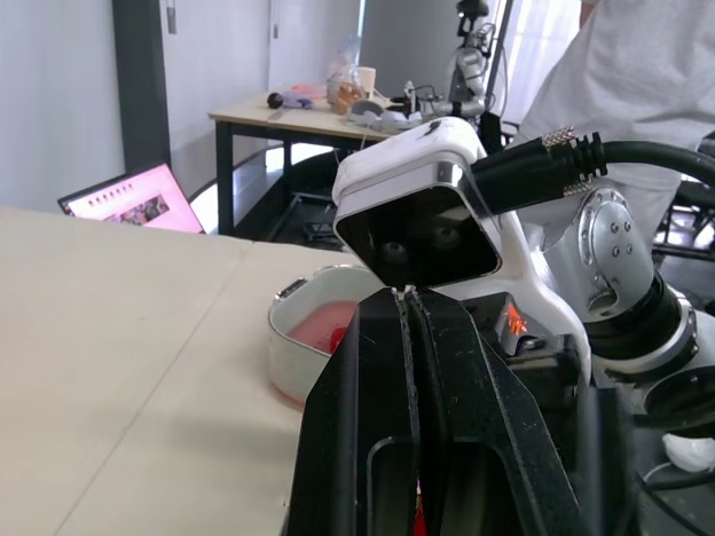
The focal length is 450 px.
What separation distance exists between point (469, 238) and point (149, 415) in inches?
13.14

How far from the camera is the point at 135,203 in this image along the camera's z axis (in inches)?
36.27

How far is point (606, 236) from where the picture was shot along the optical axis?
21.3 centimetres

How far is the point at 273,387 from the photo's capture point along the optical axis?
0.41 meters

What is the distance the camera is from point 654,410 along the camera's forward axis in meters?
0.26

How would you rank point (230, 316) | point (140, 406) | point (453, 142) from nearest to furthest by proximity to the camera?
1. point (453, 142)
2. point (140, 406)
3. point (230, 316)

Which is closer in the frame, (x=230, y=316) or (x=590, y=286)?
(x=590, y=286)

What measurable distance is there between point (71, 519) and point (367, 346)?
1.037 ft

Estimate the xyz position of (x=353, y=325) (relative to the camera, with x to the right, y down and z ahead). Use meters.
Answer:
(-0.001, 0.010, 0.077)

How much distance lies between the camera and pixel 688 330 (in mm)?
245

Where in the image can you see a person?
(634, 62)

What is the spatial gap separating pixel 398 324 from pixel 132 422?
355 millimetres

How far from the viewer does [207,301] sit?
520 mm

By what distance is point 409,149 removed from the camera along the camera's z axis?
0.418 feet

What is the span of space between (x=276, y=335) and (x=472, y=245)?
25.8 centimetres

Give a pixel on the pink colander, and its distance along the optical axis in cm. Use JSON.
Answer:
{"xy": [330, 325], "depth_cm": 43.8}

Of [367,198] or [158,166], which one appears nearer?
[367,198]

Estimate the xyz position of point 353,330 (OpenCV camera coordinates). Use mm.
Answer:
(-1, 10, 76)

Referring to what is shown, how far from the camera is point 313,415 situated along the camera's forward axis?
0.205 ft
